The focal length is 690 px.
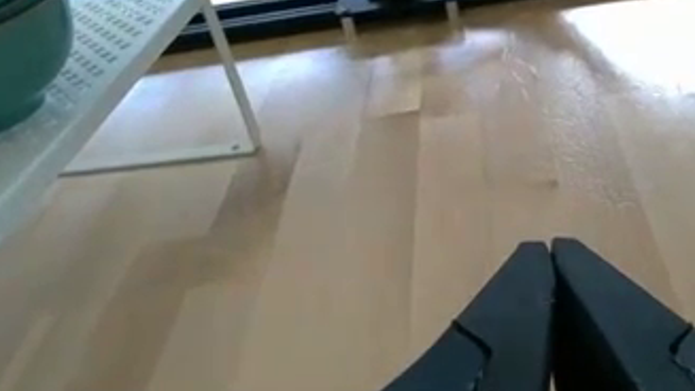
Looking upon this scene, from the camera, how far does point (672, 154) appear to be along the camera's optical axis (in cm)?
43.2

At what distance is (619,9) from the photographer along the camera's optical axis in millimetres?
618

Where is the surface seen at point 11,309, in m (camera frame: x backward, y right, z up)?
(-0.482, -0.208, -0.071)

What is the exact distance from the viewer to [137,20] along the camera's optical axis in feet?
1.49

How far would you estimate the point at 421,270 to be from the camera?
410 mm

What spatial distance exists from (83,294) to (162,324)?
7.3 cm

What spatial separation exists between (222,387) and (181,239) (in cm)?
14.5

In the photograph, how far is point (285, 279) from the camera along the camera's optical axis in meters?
0.44

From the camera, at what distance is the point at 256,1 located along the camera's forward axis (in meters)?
0.80

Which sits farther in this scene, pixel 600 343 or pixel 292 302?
pixel 292 302

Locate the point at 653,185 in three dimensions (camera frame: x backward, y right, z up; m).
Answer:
(-0.412, 0.194, 0.005)

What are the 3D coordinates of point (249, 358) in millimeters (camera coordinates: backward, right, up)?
(-392, -50, -87)

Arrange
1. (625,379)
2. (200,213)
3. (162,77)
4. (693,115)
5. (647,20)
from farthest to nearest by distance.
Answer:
(162,77)
(647,20)
(200,213)
(693,115)
(625,379)

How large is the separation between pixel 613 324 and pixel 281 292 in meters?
0.36

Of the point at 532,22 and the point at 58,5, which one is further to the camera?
the point at 532,22

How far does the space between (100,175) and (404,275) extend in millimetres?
302

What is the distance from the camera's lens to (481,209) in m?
0.44

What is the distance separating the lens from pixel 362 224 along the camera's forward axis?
46.0 cm

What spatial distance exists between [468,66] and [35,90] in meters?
0.36

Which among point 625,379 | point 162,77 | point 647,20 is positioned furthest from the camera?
point 162,77

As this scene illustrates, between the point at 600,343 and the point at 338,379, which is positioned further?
the point at 338,379

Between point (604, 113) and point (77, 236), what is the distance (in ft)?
1.29

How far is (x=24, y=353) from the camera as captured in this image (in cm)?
44.4
